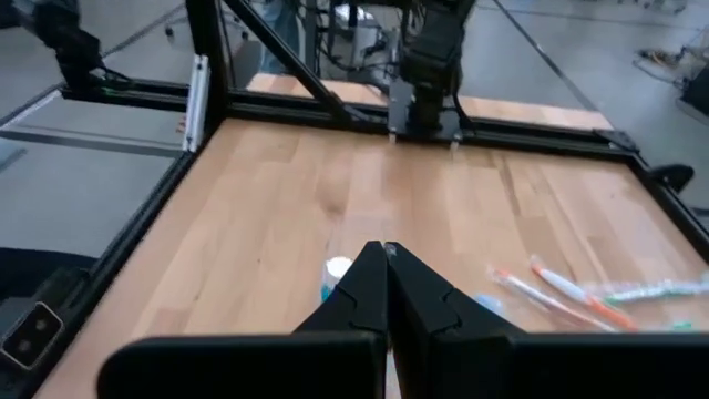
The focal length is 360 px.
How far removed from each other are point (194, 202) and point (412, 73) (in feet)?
1.227

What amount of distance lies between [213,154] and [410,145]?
318 mm

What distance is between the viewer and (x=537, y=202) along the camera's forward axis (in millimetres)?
526

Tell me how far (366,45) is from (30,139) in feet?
7.112

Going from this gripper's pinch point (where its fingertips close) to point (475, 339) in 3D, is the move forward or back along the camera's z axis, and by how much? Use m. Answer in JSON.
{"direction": "back", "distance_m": 0.059}

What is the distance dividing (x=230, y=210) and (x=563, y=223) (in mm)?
453

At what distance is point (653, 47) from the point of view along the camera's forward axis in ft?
12.361

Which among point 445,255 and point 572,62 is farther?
point 572,62

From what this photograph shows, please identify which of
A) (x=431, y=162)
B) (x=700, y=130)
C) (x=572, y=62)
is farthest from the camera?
(x=572, y=62)

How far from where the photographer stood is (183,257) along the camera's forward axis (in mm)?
407

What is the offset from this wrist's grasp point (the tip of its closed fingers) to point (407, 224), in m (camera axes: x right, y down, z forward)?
(0.061, 0.018, 0.364)

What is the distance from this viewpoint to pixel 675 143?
2399mm

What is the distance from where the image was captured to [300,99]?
65.3 cm

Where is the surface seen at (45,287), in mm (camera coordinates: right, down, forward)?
(-271, 80, 314)

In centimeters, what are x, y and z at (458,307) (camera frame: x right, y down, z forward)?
(1.9, 2.0, 6.6)

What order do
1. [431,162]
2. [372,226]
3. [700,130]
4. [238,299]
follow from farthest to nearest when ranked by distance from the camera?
[700,130] → [431,162] → [372,226] → [238,299]

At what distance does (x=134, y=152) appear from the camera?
1812 millimetres

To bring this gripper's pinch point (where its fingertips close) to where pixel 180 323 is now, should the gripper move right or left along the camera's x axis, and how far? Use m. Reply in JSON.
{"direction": "left", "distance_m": 0.180}

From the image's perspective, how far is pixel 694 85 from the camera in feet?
9.323

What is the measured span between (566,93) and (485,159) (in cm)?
280.8

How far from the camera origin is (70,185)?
1.630 meters

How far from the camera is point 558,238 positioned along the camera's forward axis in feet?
1.554

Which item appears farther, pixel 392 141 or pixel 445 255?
pixel 392 141

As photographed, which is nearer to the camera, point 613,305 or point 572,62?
point 613,305

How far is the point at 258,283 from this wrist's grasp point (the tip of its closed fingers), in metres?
0.313

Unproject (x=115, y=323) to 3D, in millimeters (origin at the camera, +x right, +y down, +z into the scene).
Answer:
(-230, 123, 346)

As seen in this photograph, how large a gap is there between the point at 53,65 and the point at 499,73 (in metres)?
3.354
